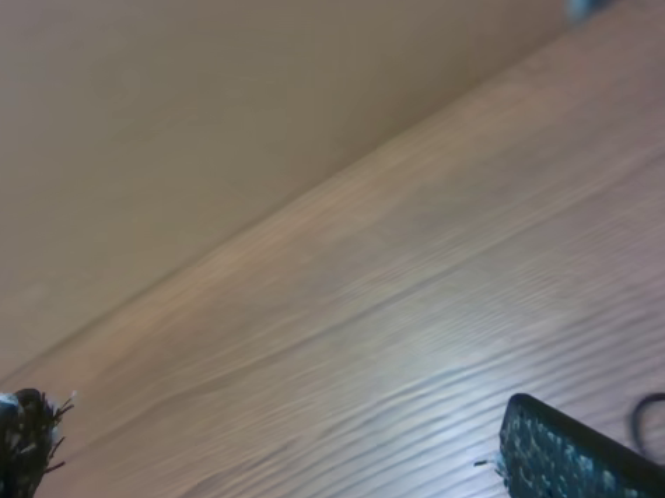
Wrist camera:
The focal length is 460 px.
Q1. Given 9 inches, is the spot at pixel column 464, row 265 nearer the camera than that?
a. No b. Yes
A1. a

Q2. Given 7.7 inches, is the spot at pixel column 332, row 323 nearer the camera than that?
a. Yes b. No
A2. b

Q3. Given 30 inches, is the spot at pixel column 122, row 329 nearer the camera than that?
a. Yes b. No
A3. a

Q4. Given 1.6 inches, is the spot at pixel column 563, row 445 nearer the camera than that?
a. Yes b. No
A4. b

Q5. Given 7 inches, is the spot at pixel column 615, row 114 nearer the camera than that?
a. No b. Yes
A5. a

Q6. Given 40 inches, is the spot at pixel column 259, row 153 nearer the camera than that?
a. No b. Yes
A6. b

